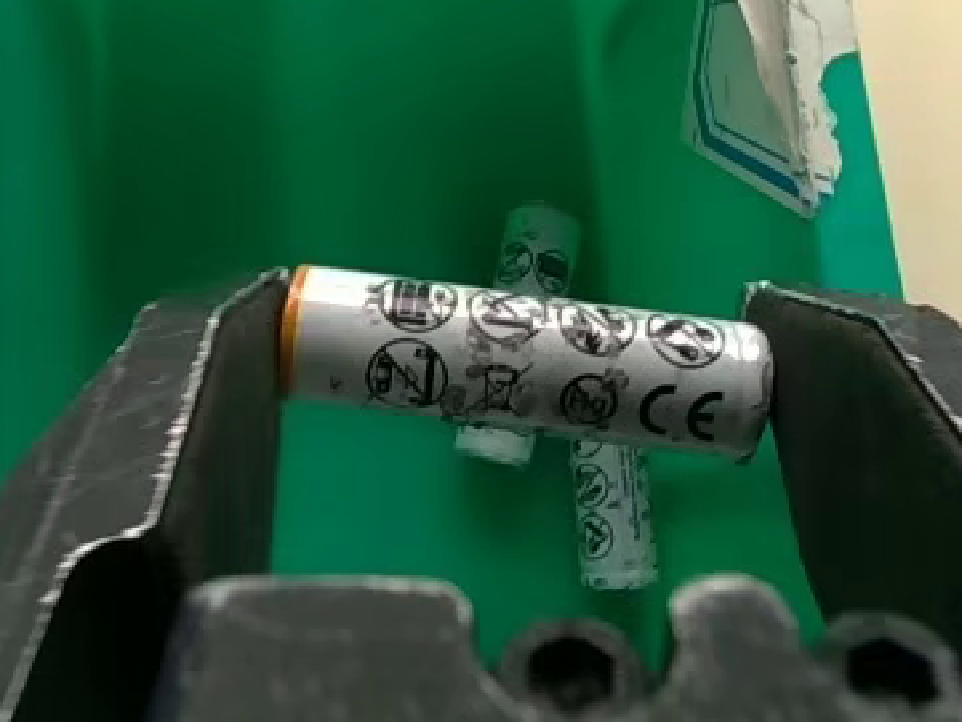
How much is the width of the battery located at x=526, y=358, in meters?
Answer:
0.013 meters
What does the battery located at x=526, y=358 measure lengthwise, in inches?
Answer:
1.9 inches
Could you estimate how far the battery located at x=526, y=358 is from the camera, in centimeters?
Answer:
10.4 centimeters
